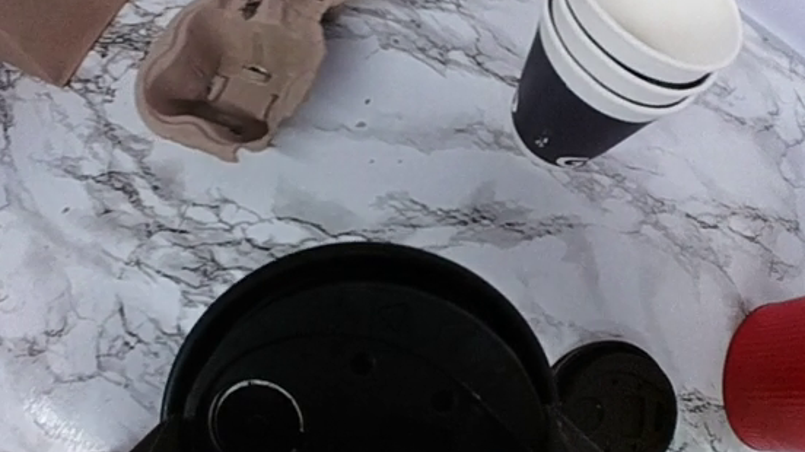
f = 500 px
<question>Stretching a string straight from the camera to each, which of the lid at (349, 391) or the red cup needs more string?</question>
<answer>the red cup</answer>
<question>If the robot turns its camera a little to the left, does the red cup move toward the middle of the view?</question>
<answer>no</answer>
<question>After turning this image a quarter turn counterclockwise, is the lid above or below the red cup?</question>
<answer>below</answer>
